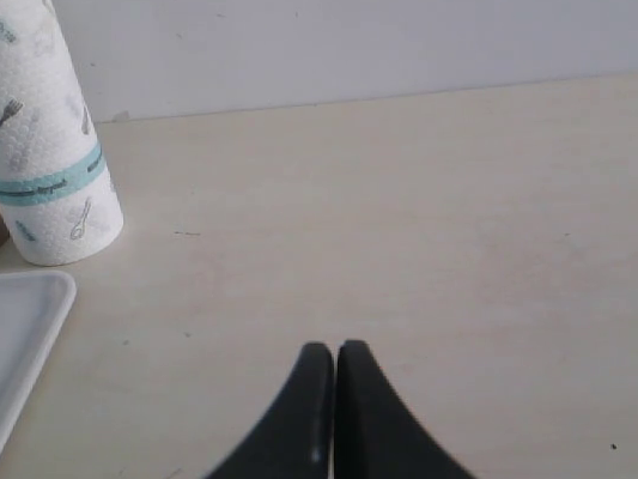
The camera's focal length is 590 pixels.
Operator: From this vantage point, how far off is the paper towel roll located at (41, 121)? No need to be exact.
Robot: ~40 centimetres.
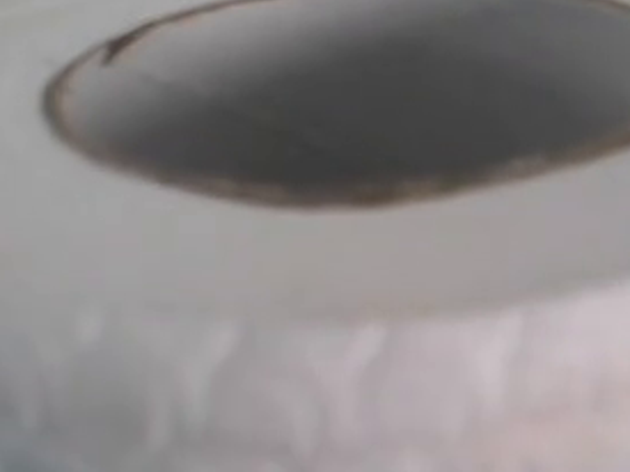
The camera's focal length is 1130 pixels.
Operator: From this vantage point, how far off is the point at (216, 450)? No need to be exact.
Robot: ~6 centimetres.
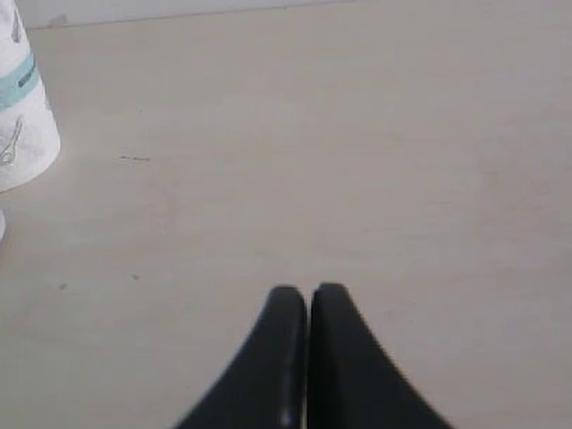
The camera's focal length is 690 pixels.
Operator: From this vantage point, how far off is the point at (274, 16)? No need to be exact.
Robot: ~66 centimetres.
